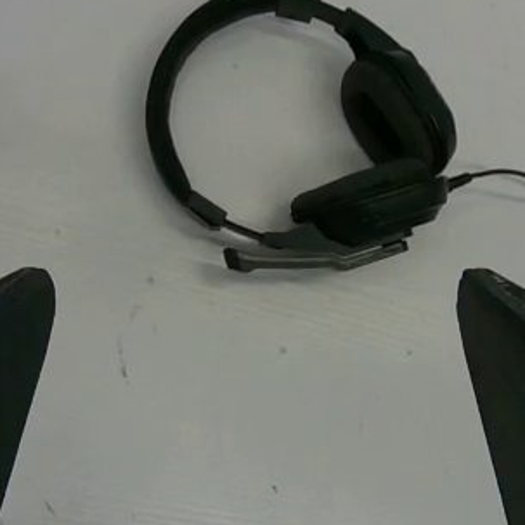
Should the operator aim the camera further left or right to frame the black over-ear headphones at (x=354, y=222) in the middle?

Right.

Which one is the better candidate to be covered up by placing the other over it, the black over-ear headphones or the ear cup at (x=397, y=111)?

The ear cup.

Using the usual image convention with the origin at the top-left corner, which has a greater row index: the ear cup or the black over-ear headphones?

The black over-ear headphones.

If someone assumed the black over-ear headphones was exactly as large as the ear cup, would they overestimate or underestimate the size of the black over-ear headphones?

Underestimate.

